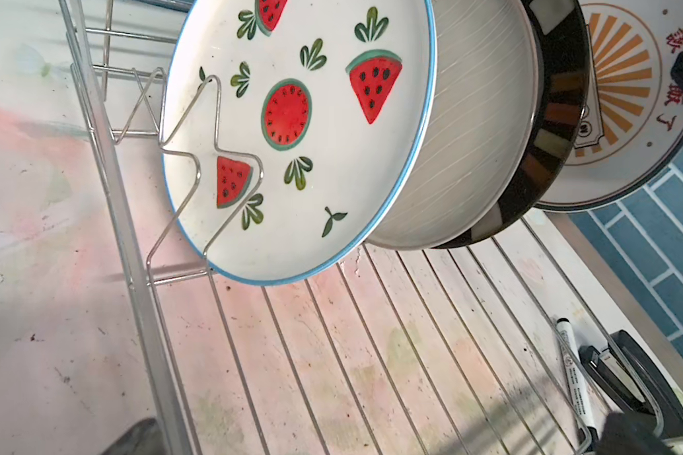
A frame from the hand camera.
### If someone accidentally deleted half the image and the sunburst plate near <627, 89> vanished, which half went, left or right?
Right.

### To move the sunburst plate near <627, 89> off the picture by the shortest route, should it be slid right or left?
Right.

